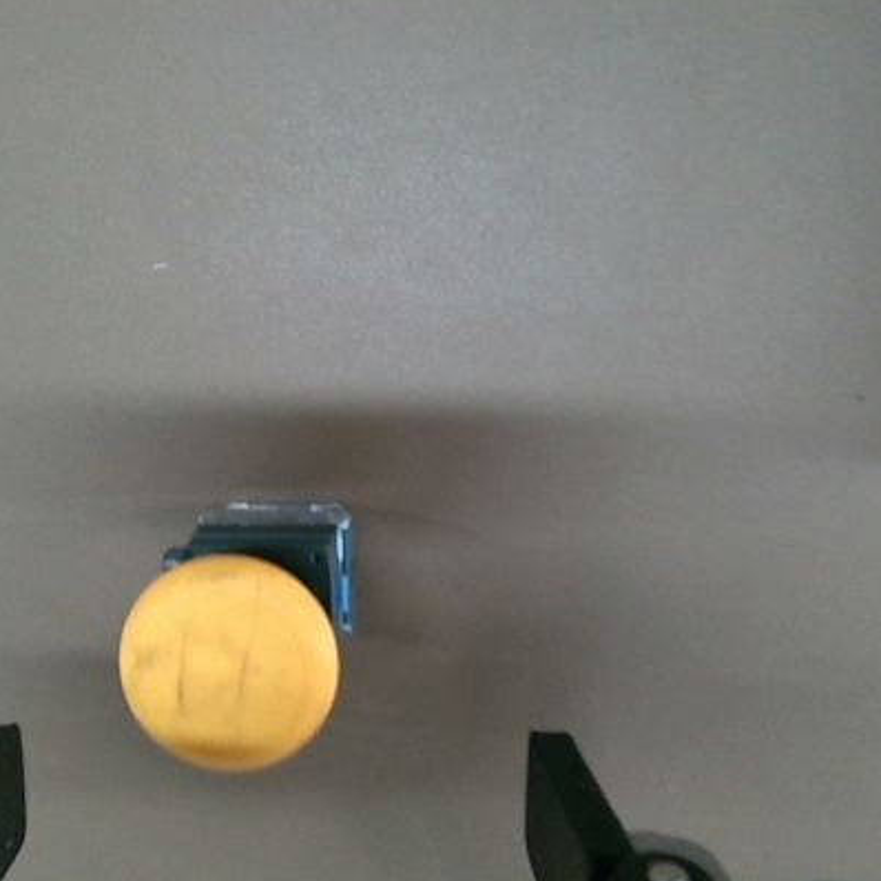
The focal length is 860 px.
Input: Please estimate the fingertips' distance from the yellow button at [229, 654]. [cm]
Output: 3.0cm in a straight line.
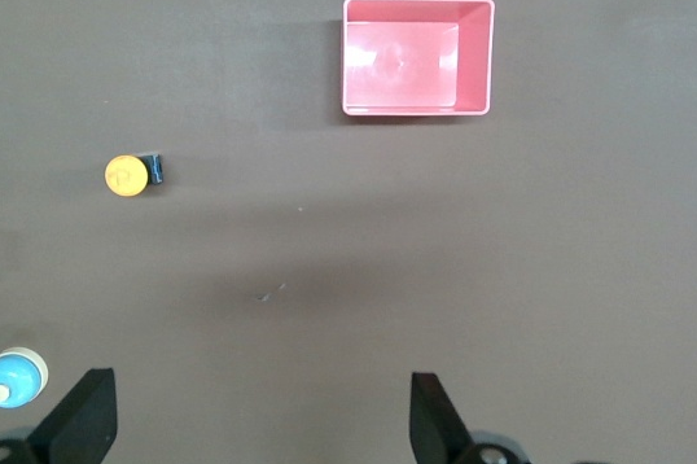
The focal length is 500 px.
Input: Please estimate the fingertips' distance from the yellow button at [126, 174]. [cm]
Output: 35.2cm in a straight line.
